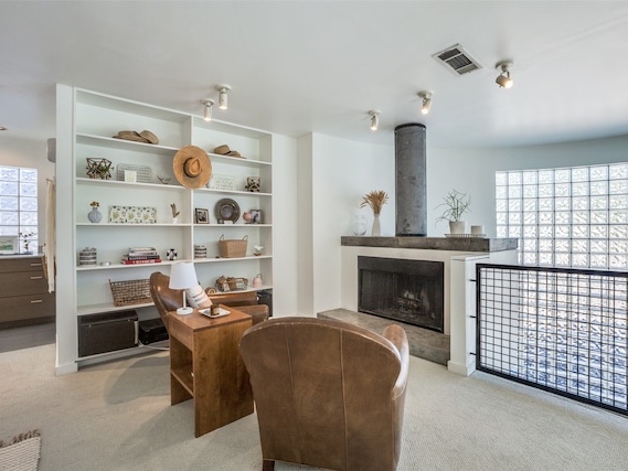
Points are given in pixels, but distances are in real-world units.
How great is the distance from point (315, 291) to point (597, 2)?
365 cm

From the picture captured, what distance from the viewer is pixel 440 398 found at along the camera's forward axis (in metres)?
2.35

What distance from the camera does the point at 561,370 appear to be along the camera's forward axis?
8.22ft

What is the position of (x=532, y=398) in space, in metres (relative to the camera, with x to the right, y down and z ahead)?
(1.65, 1.23, 2.34)

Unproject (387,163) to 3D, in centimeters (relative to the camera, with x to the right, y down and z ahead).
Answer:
(123, -119, 514)

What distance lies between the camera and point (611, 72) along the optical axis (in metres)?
2.62

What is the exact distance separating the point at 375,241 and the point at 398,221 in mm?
393

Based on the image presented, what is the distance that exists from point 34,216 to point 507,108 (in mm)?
6649

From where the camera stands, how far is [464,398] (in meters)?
2.35

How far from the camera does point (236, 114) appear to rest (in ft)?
11.8

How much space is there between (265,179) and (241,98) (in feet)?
4.50

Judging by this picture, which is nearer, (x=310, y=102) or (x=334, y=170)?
(x=310, y=102)

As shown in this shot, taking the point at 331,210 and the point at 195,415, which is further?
the point at 331,210

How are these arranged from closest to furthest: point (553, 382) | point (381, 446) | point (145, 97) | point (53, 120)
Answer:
point (381, 446)
point (553, 382)
point (145, 97)
point (53, 120)

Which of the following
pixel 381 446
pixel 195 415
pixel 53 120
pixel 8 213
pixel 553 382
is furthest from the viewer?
pixel 8 213

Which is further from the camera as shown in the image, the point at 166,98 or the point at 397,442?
the point at 166,98

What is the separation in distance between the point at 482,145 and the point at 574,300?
8.96 ft

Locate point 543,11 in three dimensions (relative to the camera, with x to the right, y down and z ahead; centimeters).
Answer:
(139, -136, 188)

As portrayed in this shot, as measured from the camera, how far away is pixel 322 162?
439 centimetres

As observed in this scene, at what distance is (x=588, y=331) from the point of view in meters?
2.29

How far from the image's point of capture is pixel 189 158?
3523mm

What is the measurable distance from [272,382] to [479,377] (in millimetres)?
2125

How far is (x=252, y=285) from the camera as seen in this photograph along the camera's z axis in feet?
14.1
